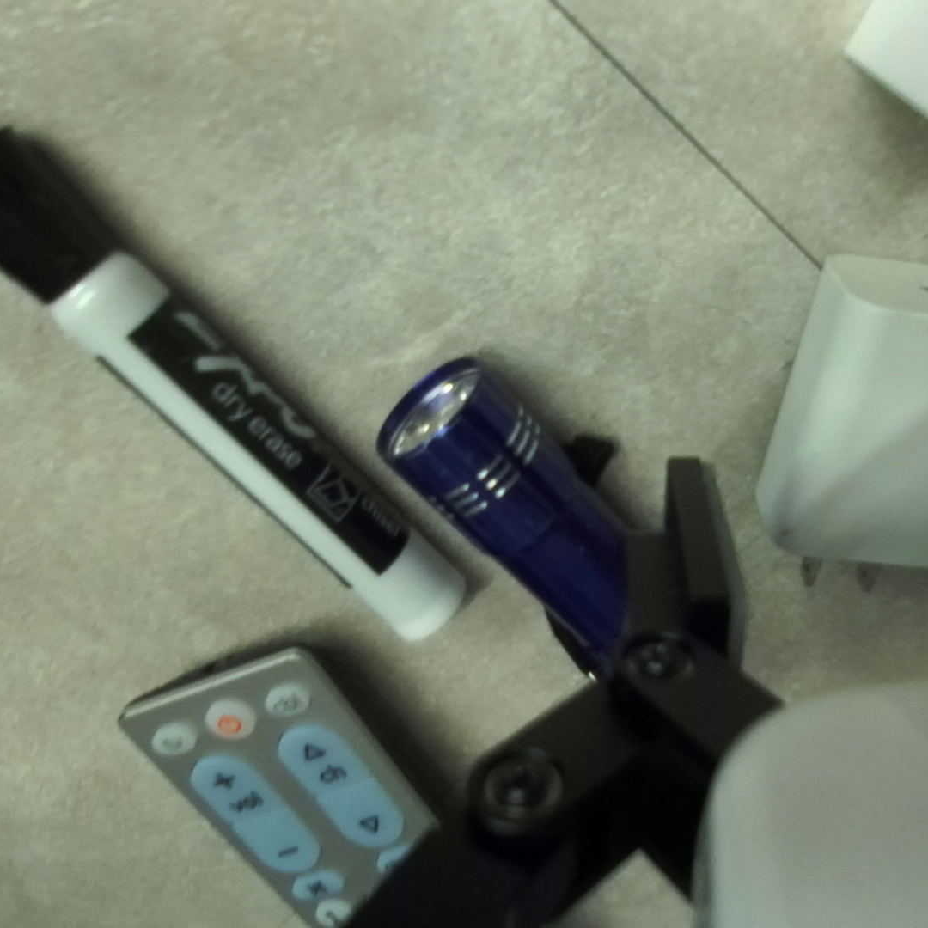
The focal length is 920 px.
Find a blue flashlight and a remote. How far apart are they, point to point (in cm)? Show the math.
Blue flashlight: at (503, 491), depth ≈ 16.4 cm
Remote: at (278, 774), depth ≈ 21.0 cm
Gap across the image ≈ 8.6 cm
Depth gap = 21.0 − 16.4 = 4.6 cm
Total distance = √(gap across the image² + depth gap²) = √(8.6² + 4.6²) = 9.8 cm
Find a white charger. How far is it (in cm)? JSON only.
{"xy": [905, 421], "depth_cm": 15.8}
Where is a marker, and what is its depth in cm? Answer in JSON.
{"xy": [245, 439], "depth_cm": 16.4}
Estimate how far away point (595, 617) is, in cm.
18.3
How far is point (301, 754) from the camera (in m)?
0.207
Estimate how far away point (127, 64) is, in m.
0.145
